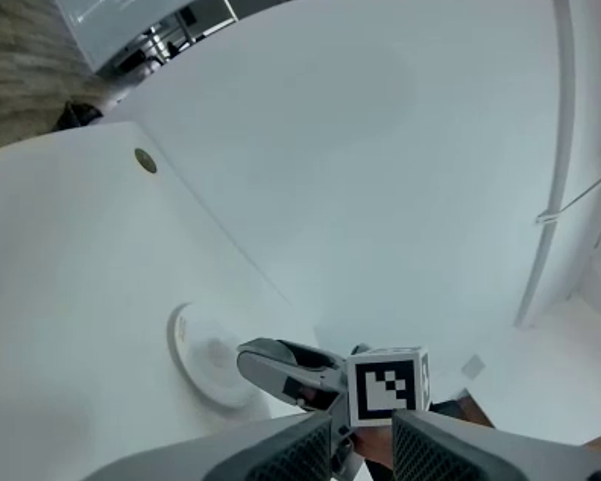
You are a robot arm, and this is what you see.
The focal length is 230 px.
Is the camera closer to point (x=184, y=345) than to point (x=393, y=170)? Yes.
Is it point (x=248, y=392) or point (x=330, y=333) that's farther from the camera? point (x=330, y=333)
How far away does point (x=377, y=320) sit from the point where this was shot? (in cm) 91.9
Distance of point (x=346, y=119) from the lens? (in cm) 56.7
